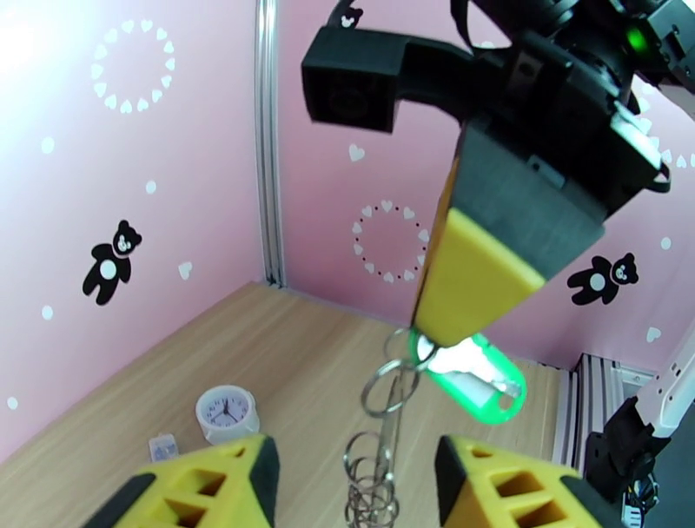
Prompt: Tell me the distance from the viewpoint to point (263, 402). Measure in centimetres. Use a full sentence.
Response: Point (263, 402) appears at a camera distance of 51 centimeters.

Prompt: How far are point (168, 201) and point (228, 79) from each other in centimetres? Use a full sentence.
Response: Between point (168, 201) and point (228, 79), the distance is 28 centimeters.

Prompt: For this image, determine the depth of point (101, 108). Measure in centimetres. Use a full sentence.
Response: The depth of point (101, 108) is 41 centimeters.

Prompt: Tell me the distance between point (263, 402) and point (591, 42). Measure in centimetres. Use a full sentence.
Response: As the crow flies, point (263, 402) to point (591, 42) is 55 centimeters.

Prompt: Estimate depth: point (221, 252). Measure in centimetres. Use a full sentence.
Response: The scene depth at point (221, 252) is 75 centimeters.

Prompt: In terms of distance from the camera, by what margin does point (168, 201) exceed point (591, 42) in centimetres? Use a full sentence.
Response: Point (168, 201) is more remote from the camera than point (591, 42) by 50 centimeters.

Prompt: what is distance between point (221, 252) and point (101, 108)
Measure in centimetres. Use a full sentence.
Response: The Euclidean distance from point (221, 252) to point (101, 108) measures 42 centimeters.

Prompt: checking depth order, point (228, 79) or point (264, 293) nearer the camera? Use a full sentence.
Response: Weighing point (228, 79) against point (264, 293) for camera distance, the nearer is point (228, 79).

